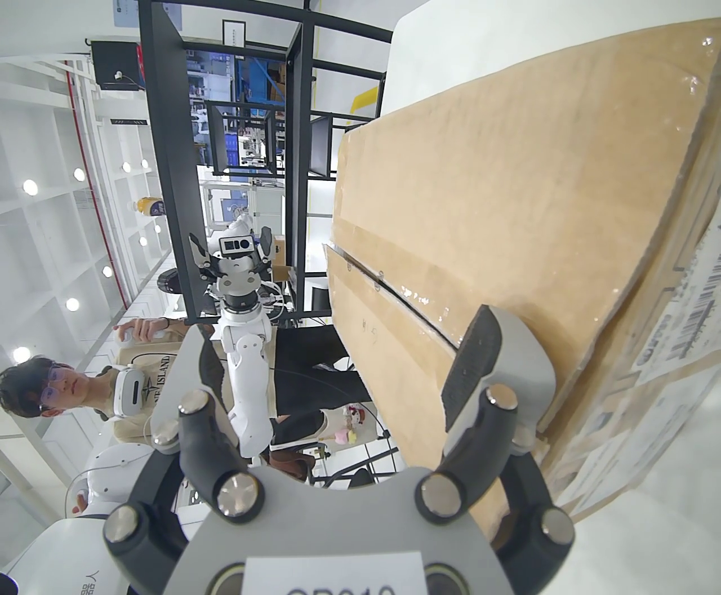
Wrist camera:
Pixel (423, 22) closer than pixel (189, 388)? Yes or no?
No.

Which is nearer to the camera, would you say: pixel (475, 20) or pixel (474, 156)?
Pixel (474, 156).

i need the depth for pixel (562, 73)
7.5 centimeters.

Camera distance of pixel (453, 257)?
12.9 centimeters.

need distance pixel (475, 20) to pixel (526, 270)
40.4 centimeters.

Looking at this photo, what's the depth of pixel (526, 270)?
9.3 centimeters.

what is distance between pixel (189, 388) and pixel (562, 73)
15.0 centimeters.

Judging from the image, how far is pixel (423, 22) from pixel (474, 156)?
48.2 centimeters.

